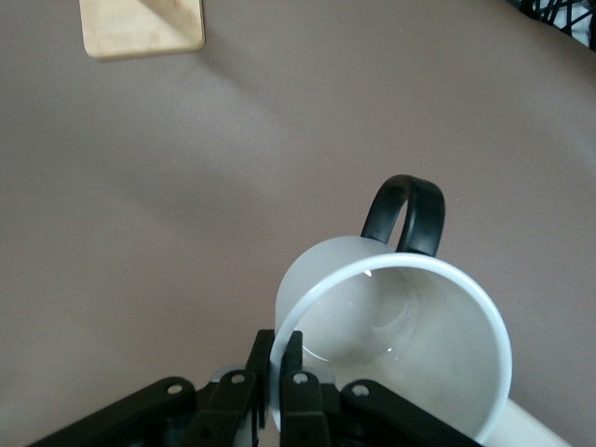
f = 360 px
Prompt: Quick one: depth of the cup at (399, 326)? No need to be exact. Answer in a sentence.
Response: The picture puts the cup at (399, 326) at a depth of 19 cm.

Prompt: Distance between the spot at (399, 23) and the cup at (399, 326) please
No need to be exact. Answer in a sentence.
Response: Between the spot at (399, 23) and the cup at (399, 326), the distance is 42 cm.

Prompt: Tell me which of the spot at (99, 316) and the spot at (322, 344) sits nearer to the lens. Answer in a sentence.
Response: From the camera's viewpoint, the closer of the spot at (99, 316) and the spot at (322, 344) is the spot at (322, 344).

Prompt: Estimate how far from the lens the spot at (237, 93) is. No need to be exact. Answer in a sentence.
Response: Relative to the camera, the spot at (237, 93) sits at a depth of 48 cm.

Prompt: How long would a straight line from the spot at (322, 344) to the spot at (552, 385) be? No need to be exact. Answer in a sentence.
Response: The spot at (552, 385) lies at a distance from the spot at (322, 344) of about 45 cm.

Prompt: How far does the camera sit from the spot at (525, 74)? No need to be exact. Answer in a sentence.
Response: Relative to the camera, the spot at (525, 74) sits at a depth of 46 cm.

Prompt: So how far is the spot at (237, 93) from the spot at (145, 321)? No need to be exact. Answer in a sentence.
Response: The spot at (145, 321) lies at a distance from the spot at (237, 93) of about 34 cm.

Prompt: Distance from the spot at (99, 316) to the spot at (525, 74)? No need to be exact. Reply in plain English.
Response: Straight-line distance, the spot at (525, 74) to the spot at (99, 316): 66 cm.

